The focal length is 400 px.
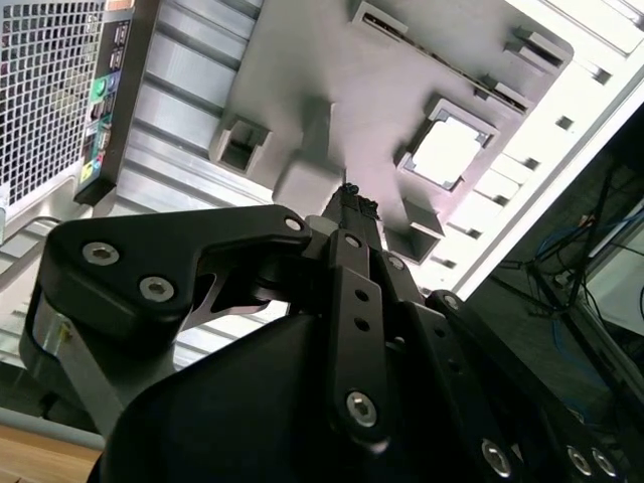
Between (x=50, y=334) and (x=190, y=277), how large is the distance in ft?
0.095

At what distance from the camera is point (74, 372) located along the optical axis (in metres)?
0.074

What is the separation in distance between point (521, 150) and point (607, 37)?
0.095 meters

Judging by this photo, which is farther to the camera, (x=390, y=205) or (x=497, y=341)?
(x=390, y=205)

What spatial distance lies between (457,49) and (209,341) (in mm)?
388

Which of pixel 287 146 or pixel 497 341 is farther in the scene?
pixel 287 146

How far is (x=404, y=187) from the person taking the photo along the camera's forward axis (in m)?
0.351

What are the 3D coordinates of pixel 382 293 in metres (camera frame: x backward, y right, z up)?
(-0.113, 0.018, -0.015)

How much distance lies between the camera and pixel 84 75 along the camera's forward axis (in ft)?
0.808

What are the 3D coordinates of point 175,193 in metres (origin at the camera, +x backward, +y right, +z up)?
(-0.365, -0.133, 0.042)

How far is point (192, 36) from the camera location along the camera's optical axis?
29.5 centimetres

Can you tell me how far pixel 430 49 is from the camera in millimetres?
291

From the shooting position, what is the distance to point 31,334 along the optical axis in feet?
0.264

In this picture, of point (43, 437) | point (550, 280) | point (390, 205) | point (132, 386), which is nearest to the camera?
point (132, 386)

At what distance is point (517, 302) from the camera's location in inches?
58.42

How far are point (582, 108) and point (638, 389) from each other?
2.904 feet

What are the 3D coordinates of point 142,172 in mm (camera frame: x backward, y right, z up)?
(-356, -159, 60)

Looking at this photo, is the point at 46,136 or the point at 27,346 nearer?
the point at 27,346

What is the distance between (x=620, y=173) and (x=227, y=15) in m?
1.328

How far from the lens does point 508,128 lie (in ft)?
1.049

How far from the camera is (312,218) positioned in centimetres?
13.5

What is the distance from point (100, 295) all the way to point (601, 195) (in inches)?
56.02

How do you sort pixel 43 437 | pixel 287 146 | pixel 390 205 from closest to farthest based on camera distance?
pixel 287 146, pixel 390 205, pixel 43 437
